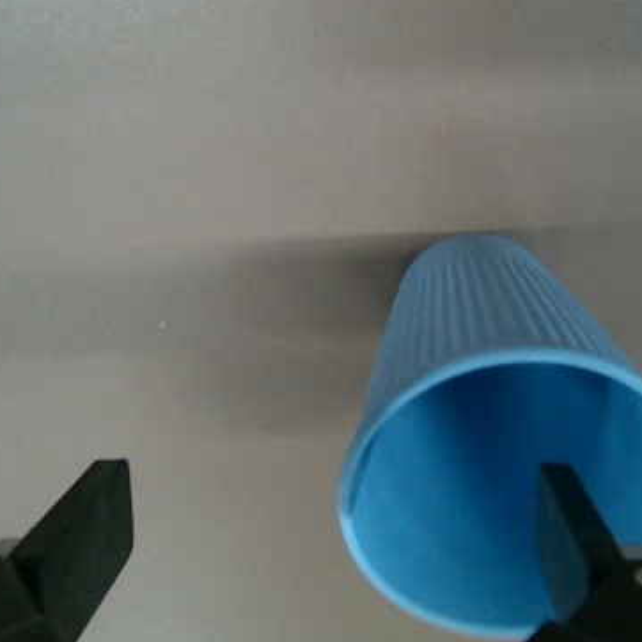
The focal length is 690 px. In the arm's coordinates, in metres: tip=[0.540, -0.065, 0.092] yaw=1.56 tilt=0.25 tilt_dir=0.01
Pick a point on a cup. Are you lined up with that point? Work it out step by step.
Cup: at (415, 492)
Where the gripper would land: (346, 326)
Gap right in the image: about 0.021 m
Gap up in the image: about -0.018 m
Image right, in the arm's axes = (cos(yaw), sin(yaw)) = (cos(1.56), sin(1.56)) = (0.011, 1.000)
Image up, in the arm's axes = (-sin(yaw), cos(yaw)) = (-1.000, 0.011)
Move = gap right * image right + gap up * image up = 0.021 * (0.011, 1.000) + (-0.018) * (-1.000, 0.011) = (0.018, 0.021) m
New position = tip + move = (0.540, -0.065) + (0.018, 0.021) = (0.558, -0.044) m
Length of the move = sqrt(0.018^2 + 0.021^2) = 0.028 m
Lined up (within 0.02 m)? 0.028 >= 0.02, so no
